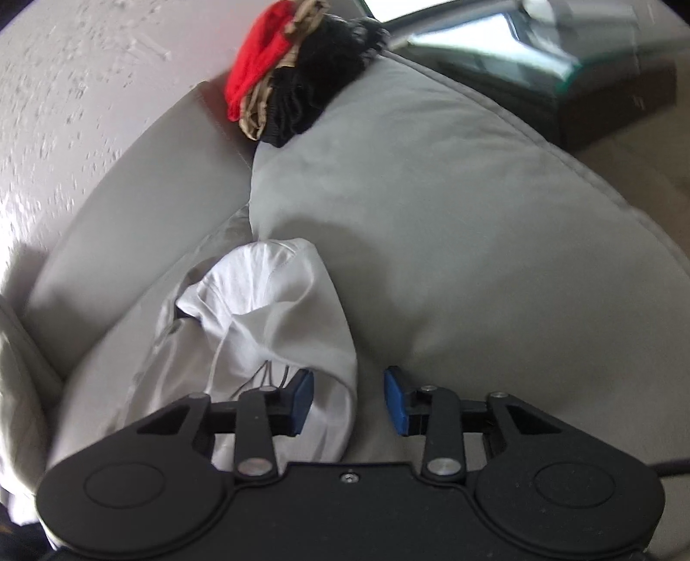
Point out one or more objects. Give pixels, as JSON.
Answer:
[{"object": "hoodie", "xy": [276, 311]}, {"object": "glass-topped table", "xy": [583, 64]}]

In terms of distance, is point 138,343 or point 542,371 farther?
point 138,343

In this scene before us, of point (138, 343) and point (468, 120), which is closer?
point (468, 120)

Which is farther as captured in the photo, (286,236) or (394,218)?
(286,236)

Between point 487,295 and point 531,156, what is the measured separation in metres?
0.112

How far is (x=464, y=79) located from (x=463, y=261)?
550 mm

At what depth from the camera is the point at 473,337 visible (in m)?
0.138

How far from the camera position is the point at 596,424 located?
88 millimetres

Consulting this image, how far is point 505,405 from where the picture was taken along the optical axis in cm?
7.8

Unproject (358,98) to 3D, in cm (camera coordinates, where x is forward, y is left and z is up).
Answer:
(34.2, -1.5, 21.6)

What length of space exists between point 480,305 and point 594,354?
2.32 inches

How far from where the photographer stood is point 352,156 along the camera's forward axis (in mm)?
280

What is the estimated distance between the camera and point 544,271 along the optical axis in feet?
0.431

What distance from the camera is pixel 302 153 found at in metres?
0.365

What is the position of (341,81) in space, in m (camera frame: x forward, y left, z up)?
(0.377, 0.006, 0.269)

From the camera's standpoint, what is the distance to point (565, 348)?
110mm

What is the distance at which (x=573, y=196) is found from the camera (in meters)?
0.144

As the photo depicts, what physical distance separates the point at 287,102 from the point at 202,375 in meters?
0.364
